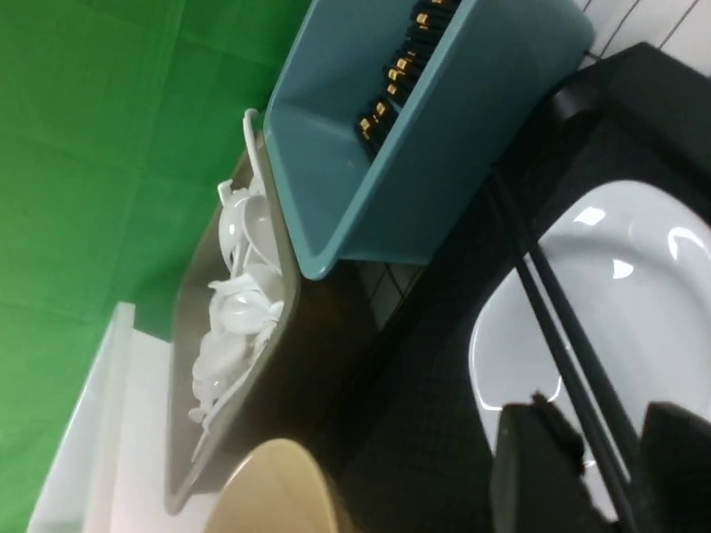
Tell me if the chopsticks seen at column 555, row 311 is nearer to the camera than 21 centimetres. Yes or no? no
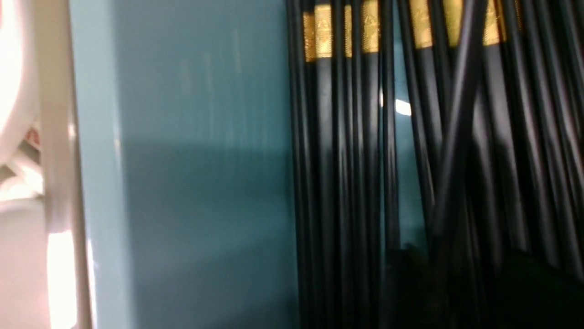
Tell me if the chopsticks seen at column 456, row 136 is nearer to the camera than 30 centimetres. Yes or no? yes
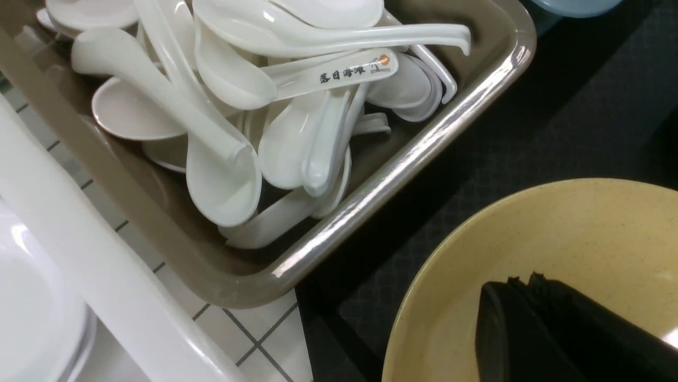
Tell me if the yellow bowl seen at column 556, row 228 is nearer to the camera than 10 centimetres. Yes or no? no
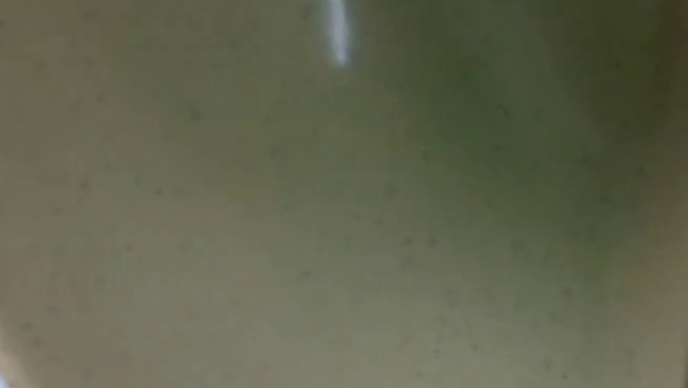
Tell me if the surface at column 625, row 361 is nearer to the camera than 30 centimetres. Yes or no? yes
